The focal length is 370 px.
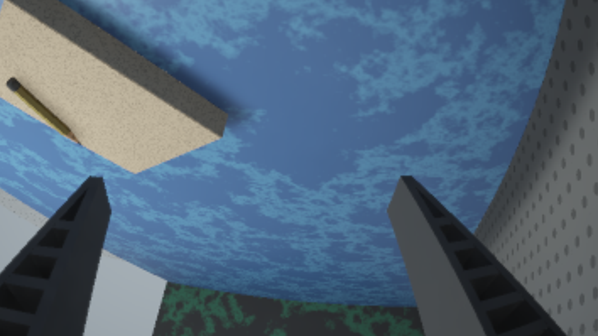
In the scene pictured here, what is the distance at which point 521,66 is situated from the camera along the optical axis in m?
0.197

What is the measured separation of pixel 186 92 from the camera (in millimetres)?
242

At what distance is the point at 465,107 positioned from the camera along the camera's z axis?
236 millimetres

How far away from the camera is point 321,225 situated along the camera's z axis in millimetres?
461

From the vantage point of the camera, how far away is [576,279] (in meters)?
0.373

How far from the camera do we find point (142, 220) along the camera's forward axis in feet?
1.845

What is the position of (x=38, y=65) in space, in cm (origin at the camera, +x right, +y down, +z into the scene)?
(-17.3, -6.7, 19.9)

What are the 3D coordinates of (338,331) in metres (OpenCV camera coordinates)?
(0.135, 0.480, 1.037)

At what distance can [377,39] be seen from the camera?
19.3 cm

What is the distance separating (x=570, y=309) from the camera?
1.240ft
